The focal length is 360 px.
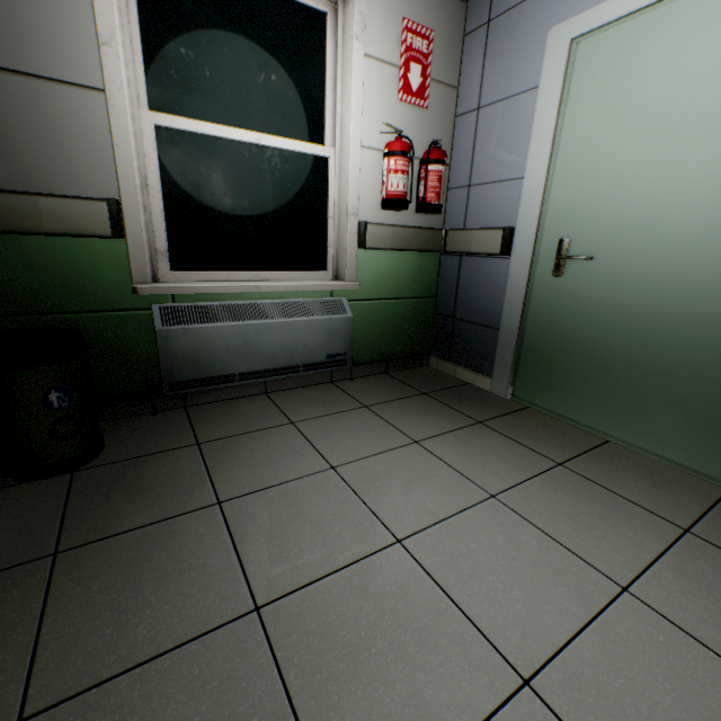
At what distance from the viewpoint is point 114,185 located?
1.75 metres

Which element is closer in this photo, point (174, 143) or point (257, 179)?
point (174, 143)

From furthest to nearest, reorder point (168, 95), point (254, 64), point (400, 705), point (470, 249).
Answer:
point (470, 249) > point (254, 64) > point (168, 95) > point (400, 705)

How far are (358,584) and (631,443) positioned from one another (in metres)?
1.70

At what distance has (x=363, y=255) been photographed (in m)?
2.58

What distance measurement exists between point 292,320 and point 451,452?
48.6 inches

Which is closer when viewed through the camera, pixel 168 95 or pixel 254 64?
pixel 168 95

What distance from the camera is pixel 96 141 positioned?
1675mm

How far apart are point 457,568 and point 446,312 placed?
84.4 inches

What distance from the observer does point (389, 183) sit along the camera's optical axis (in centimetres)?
235

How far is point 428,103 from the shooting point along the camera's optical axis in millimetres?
2520

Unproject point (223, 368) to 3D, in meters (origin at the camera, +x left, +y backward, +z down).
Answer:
(0.81, -2.14, 0.05)

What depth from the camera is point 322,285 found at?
2.37 meters

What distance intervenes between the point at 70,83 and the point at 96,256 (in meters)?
0.73

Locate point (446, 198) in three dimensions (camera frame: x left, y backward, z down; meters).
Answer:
(-0.68, -2.83, -1.27)

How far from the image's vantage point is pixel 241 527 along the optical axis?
130cm

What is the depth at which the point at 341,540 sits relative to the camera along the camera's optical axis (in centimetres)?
126

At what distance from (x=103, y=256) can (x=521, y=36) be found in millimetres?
2708

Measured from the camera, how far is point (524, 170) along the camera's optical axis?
89.4 inches

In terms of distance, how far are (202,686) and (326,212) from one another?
7.93ft

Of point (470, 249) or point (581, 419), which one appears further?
point (470, 249)

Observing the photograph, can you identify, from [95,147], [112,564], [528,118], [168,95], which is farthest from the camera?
[528,118]

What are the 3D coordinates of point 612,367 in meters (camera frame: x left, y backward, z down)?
(-1.38, -1.97, 0.04)
